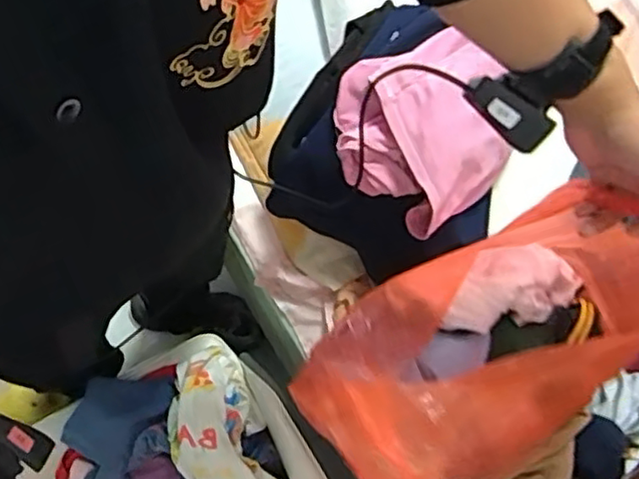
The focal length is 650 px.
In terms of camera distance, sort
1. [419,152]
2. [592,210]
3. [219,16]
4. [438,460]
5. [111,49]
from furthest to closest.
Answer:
[419,152]
[438,460]
[592,210]
[219,16]
[111,49]

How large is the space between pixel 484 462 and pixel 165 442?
0.390 metres

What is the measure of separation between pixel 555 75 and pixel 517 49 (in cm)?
3.3

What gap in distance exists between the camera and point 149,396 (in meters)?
0.867

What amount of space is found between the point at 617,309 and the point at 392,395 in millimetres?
261

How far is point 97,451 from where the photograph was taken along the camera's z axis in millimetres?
828

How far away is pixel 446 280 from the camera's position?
745mm

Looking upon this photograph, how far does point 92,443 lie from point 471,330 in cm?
50.6

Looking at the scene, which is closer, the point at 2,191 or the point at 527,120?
the point at 2,191

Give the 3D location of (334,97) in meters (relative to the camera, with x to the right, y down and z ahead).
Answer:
(0.016, -0.165, 0.776)

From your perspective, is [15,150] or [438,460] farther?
[438,460]

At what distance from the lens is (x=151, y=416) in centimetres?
84.3

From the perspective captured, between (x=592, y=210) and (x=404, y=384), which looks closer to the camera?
(x=592, y=210)

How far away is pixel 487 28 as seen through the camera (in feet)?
1.621

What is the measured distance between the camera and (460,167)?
2.521 feet

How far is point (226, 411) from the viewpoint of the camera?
2.719 feet

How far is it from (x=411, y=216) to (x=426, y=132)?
99mm

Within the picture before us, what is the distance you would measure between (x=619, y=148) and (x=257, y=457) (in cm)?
56.3

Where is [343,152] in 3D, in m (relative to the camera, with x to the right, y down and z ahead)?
(0.026, -0.099, 0.761)

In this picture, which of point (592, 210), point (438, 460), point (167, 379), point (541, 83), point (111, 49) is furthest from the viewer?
point (167, 379)

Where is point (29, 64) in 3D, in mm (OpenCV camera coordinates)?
(-99, -60, 216)

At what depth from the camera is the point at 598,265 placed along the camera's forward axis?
75.3cm

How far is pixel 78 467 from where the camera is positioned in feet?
2.745
